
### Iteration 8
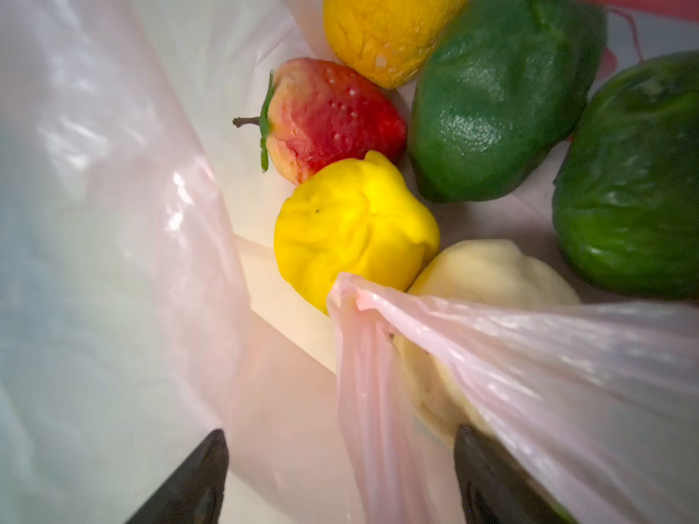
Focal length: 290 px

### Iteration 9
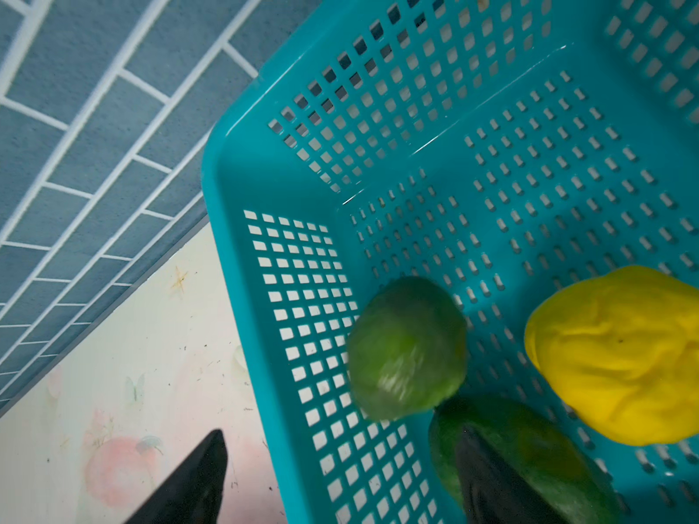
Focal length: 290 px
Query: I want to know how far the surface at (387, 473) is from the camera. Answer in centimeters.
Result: roughly 16.5 centimetres
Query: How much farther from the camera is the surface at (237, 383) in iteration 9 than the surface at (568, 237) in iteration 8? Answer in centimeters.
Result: 17.3 centimetres
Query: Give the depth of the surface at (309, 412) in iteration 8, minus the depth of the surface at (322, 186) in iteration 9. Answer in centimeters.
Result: -5.9 centimetres
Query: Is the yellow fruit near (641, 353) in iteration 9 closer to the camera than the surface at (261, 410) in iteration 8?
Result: yes
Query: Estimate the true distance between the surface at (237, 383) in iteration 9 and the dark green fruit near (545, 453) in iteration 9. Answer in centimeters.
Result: roughly 25.1 centimetres
